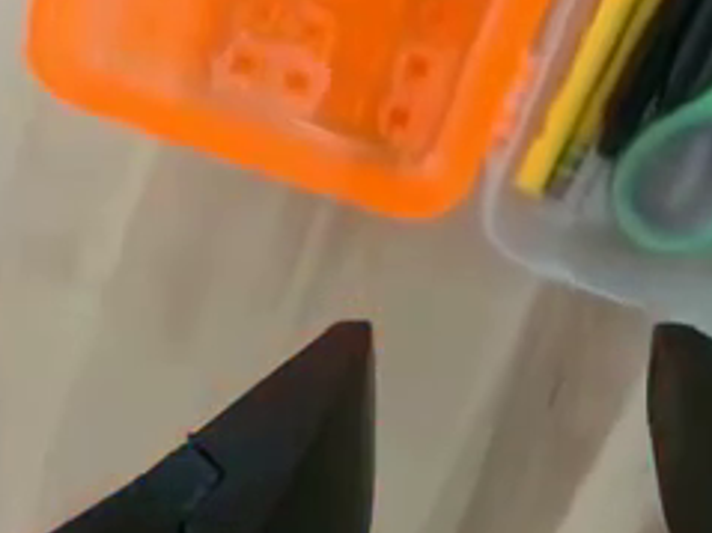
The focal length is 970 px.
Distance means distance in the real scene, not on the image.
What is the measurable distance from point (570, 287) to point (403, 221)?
5.9 cm

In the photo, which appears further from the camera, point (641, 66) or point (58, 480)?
point (58, 480)

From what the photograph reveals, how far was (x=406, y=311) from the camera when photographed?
32.6 cm

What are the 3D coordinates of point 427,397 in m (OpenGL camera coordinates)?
(0.025, -0.045, -0.333)

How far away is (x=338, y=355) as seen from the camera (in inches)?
3.85

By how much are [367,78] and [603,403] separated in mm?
133

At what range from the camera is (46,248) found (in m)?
0.342

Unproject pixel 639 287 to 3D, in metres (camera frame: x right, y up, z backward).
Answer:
(0.083, -0.006, -0.277)

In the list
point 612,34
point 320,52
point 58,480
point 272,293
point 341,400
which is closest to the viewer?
point 341,400

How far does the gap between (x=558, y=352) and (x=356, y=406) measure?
24.1 cm

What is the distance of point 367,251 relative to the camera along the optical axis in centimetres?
32.3

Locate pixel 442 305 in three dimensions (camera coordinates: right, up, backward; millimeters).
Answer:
(30, -13, -323)

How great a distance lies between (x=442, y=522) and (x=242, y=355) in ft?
0.300

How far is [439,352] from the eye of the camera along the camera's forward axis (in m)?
0.328

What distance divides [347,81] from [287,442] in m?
0.235

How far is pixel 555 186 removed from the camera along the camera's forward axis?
291mm

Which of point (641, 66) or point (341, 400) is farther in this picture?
point (641, 66)

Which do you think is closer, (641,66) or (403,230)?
(641,66)

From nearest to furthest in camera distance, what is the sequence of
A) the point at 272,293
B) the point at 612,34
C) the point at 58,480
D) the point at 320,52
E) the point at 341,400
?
the point at 341,400
the point at 612,34
the point at 320,52
the point at 272,293
the point at 58,480

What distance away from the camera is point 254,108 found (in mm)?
301

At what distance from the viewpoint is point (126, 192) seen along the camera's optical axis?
33.2 centimetres

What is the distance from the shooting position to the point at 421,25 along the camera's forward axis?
29.4 centimetres

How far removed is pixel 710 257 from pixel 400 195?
0.095 metres
